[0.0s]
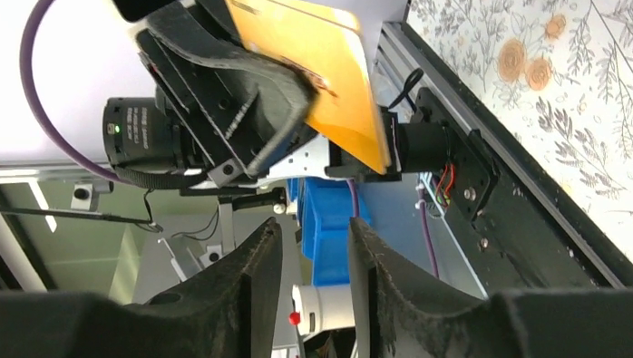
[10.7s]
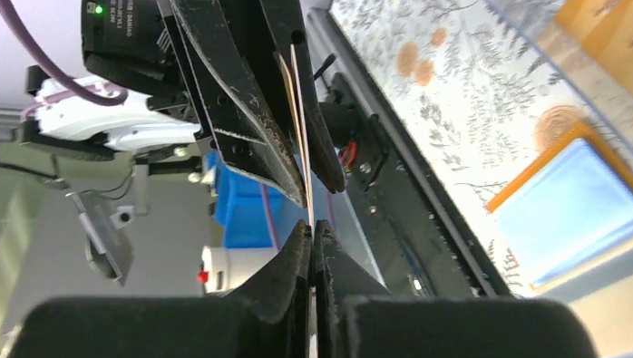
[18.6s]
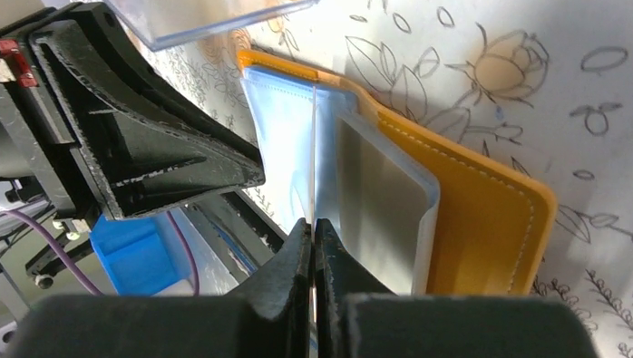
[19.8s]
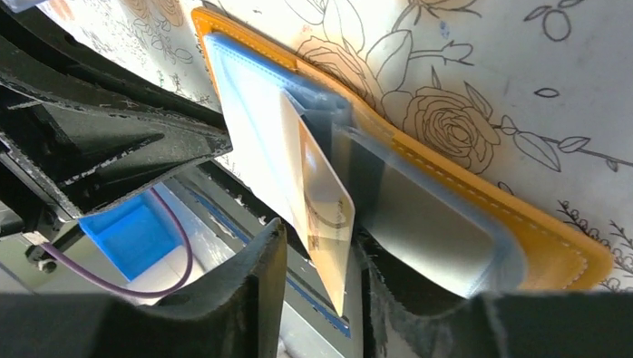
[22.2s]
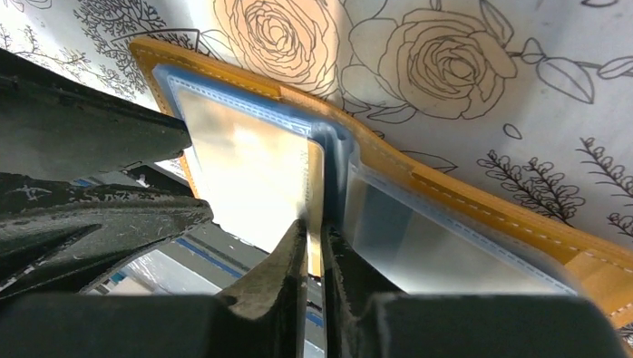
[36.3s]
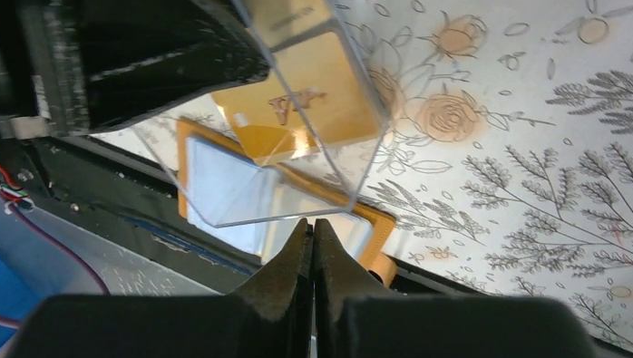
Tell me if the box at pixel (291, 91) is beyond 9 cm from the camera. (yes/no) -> yes
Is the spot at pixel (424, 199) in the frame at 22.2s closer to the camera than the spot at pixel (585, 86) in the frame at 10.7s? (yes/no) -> yes
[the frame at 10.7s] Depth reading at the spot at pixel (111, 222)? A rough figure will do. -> approximately 87 cm
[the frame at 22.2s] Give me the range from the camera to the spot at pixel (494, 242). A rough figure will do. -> approximately 9 cm
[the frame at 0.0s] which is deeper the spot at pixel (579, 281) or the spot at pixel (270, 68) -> the spot at pixel (579, 281)
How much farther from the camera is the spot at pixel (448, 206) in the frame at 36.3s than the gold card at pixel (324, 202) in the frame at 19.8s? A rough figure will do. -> 8 cm
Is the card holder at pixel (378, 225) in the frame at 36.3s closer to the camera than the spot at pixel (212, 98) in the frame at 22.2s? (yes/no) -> no
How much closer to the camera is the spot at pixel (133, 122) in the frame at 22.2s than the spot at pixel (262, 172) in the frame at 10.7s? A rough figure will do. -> 8 cm
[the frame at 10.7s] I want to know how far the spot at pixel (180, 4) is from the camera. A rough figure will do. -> approximately 18 cm
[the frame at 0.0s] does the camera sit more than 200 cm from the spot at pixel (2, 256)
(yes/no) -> yes
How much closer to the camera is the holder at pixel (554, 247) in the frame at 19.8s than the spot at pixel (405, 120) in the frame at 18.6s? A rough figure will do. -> 4 cm
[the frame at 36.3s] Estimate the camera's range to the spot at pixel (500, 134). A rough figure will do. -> approximately 18 cm
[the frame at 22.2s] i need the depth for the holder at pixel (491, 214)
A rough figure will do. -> approximately 9 cm
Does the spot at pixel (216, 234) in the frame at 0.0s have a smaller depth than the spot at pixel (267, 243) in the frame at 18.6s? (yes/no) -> no
